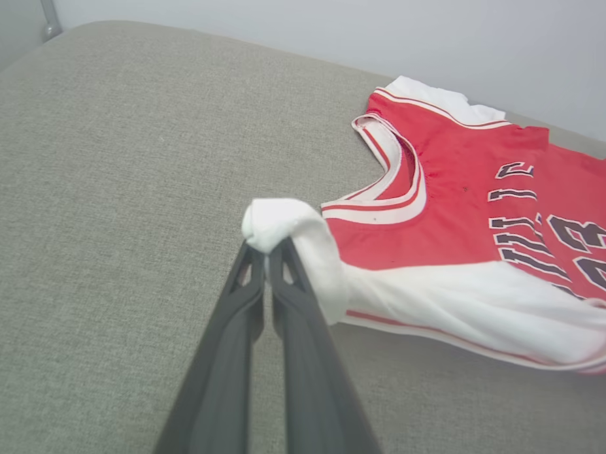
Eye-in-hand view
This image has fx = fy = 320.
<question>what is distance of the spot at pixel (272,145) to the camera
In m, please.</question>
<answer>0.285 m.</answer>
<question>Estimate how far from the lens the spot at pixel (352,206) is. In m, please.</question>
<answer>0.248 m.</answer>
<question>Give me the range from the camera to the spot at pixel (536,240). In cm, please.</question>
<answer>27.6 cm.</answer>
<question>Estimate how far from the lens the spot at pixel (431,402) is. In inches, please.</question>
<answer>7.7 in.</answer>
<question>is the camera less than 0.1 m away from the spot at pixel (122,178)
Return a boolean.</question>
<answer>False</answer>
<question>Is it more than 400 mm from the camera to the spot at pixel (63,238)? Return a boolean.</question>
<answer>False</answer>
